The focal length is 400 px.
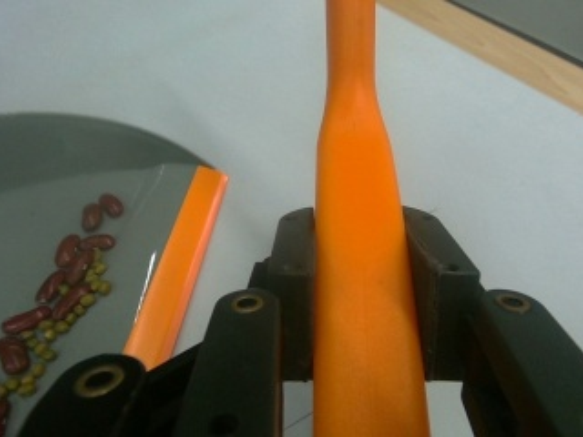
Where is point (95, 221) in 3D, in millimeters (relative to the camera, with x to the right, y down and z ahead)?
(-96, 1, 203)

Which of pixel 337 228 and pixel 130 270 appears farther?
pixel 130 270

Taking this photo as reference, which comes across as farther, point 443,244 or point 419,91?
point 419,91

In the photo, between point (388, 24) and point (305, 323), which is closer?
point (305, 323)

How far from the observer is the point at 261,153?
23.0 centimetres

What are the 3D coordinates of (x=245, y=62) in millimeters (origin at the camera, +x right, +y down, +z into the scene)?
(-32, -109, 279)

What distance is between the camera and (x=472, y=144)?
0.777 feet

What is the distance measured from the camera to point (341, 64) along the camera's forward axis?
0.419 feet

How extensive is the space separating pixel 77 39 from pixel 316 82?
0.175m

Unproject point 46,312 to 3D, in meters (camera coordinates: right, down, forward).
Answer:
(-0.104, 0.040, 0.176)

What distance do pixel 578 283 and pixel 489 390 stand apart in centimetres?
15.8

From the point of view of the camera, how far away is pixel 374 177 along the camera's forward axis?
102 mm

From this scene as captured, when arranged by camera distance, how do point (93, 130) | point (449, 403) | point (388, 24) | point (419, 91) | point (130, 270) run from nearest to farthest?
1. point (449, 403)
2. point (130, 270)
3. point (93, 130)
4. point (419, 91)
5. point (388, 24)

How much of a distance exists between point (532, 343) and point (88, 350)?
16.4 centimetres

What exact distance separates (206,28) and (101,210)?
172 mm

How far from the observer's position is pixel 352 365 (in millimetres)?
74

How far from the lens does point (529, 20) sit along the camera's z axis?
1.392m

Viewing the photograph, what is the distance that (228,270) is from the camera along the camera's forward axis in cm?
18.7

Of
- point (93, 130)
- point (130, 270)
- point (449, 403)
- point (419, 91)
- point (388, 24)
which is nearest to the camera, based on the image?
point (449, 403)

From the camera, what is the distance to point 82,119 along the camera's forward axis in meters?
0.245

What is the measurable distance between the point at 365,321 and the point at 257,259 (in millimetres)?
116

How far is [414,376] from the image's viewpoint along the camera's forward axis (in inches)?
2.89

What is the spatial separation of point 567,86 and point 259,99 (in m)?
0.245
